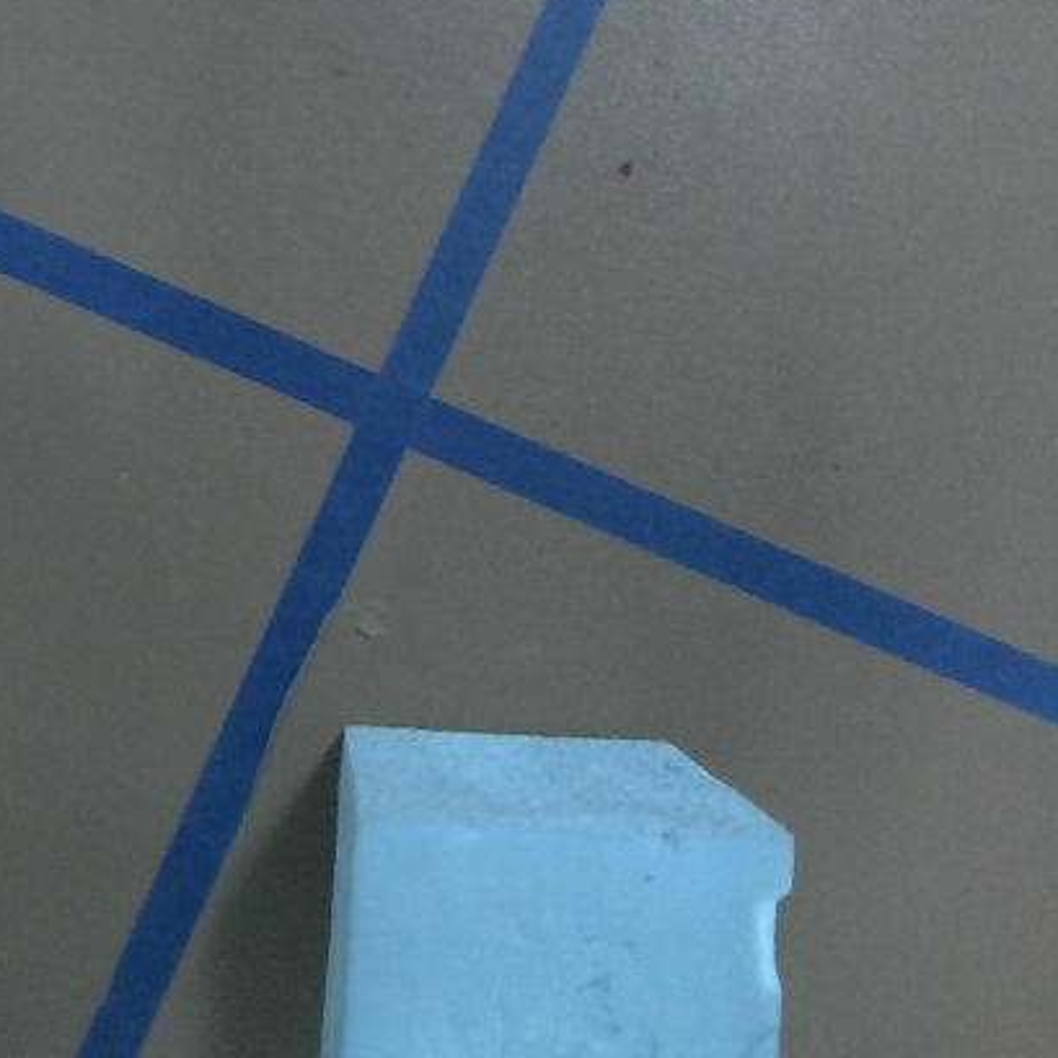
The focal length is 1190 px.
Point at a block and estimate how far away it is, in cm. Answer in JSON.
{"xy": [547, 896], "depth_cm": 15.6}
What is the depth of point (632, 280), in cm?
21.7
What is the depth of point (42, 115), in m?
0.211
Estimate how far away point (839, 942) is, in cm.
21.8
